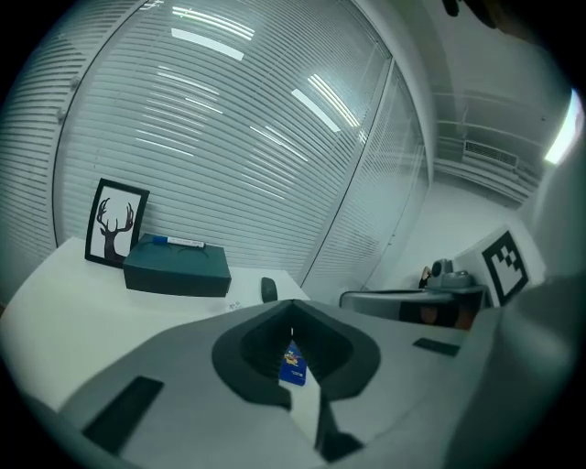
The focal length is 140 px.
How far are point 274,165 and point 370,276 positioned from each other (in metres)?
1.504

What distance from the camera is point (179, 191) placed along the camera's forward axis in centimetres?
30.0

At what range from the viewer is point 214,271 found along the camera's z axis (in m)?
0.291

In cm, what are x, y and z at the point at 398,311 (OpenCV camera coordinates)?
(8.2, 6.0, 8.3)

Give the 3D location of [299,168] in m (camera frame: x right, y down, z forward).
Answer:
(0.025, -0.242, 0.469)

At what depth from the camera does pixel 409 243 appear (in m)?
1.977

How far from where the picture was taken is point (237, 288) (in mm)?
364

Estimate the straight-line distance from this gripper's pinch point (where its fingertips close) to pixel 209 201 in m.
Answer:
0.379

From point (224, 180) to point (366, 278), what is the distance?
154.2cm

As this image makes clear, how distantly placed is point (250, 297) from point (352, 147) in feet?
2.418

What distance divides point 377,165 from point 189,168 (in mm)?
929

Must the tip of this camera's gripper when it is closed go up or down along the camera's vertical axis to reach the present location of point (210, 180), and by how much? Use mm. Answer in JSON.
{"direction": "up", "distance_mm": 203}

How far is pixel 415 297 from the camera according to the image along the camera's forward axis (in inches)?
3.10

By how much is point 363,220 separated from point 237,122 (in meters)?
0.833

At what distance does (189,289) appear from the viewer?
0.253 metres

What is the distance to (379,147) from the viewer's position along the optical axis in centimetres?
66.3

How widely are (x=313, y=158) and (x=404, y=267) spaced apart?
8.429 feet

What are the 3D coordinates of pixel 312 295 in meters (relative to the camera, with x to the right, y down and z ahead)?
(0.130, 0.399, 0.852)

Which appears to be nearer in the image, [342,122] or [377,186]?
[342,122]

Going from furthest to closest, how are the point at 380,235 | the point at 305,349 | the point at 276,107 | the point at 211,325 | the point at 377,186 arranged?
the point at 380,235, the point at 377,186, the point at 276,107, the point at 305,349, the point at 211,325

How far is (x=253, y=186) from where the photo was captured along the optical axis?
409mm

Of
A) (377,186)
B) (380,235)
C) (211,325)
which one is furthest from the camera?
(380,235)

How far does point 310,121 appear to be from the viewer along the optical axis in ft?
1.347

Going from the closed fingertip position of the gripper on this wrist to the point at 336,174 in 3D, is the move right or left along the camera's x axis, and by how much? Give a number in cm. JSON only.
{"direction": "right", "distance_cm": 18.9}

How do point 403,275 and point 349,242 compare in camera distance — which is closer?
point 349,242

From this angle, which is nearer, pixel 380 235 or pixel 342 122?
pixel 342 122

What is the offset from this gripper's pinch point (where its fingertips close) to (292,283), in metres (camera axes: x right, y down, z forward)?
(-0.009, 0.137, 0.407)
